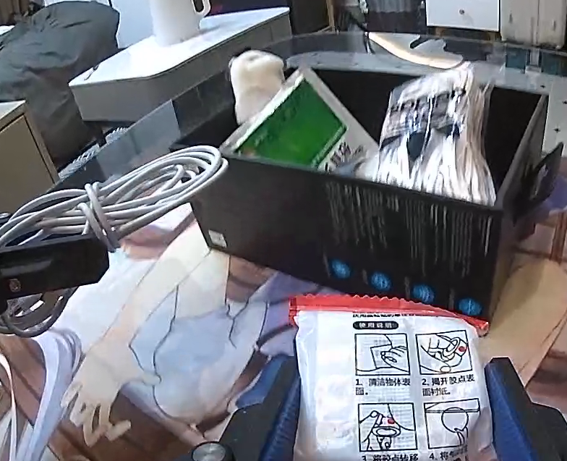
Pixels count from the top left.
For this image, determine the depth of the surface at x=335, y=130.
Roughly 25.7 cm

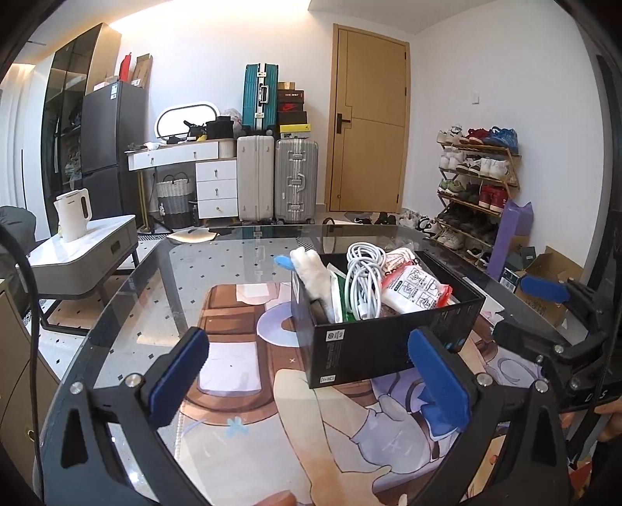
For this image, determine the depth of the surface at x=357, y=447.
Roughly 13.4 cm

